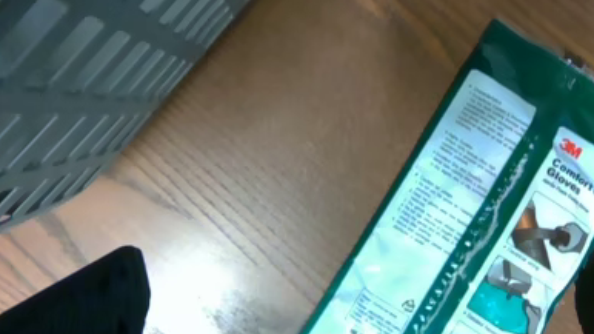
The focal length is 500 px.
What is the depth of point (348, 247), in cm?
32.9
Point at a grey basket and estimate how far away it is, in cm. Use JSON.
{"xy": [42, 23], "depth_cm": 12.6}
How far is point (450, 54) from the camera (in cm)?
34.5
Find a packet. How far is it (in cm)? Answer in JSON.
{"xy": [517, 174], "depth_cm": 32.7}
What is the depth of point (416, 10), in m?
0.35
